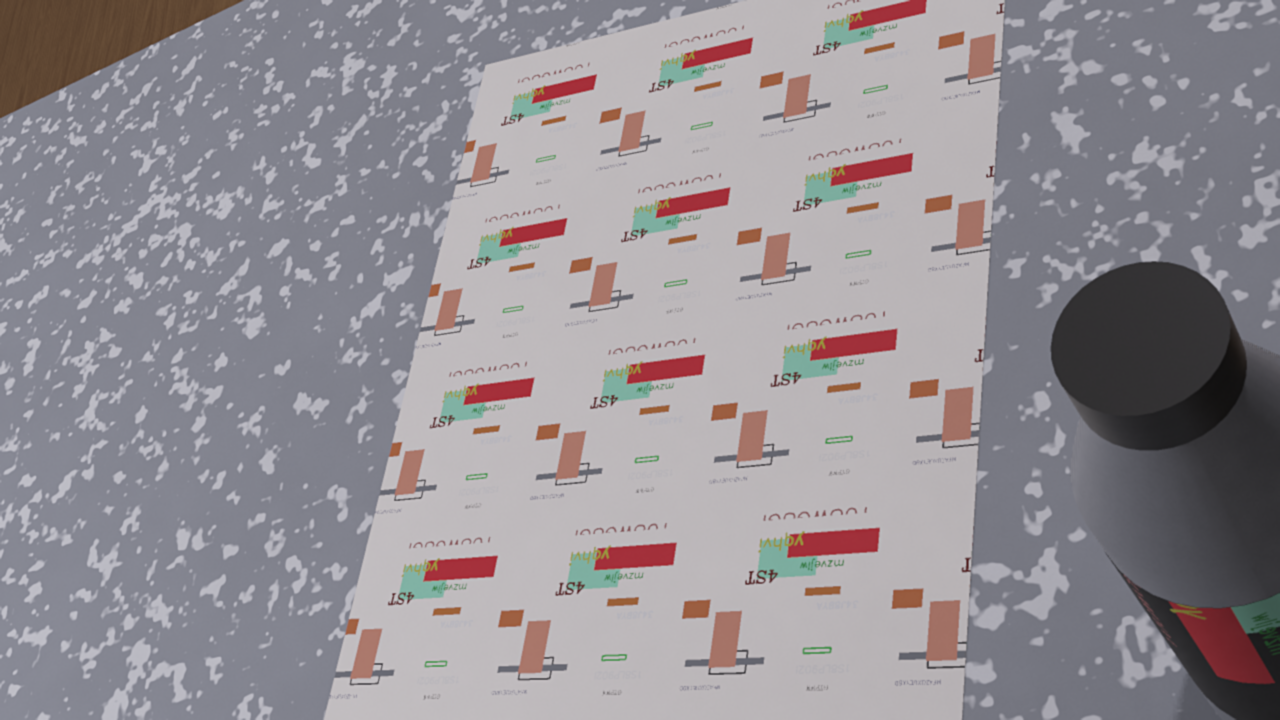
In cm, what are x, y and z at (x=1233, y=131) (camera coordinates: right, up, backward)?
(16.7, 6.4, -46.9)

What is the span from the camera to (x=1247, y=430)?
0.940 feet

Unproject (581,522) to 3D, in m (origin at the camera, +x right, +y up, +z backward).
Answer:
(-0.018, -0.050, -0.514)

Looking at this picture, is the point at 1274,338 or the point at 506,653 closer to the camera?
the point at 1274,338

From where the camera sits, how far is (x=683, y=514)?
497 millimetres

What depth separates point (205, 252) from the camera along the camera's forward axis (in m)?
0.681

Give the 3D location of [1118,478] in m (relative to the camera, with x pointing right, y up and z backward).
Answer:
(0.086, -0.021, -0.298)

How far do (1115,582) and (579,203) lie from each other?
24.4 cm

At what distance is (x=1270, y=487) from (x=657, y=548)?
23.2cm

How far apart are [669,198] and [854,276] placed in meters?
0.084

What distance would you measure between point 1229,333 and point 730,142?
307 millimetres

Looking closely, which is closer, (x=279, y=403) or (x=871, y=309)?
(x=871, y=309)

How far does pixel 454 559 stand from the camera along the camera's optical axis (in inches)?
20.95

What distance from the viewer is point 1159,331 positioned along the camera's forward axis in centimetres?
27.9

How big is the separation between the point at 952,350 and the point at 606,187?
15.7 cm

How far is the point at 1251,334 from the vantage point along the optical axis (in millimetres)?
436

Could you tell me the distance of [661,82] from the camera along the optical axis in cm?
59.6

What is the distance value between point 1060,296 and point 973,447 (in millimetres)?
51

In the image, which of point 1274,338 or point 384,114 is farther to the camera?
point 384,114

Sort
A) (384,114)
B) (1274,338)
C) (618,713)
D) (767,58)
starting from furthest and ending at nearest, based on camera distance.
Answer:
(384,114), (767,58), (618,713), (1274,338)

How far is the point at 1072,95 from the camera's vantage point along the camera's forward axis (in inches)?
19.81

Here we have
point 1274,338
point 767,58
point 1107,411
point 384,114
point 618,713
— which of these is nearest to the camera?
point 1107,411

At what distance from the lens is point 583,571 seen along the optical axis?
0.504m
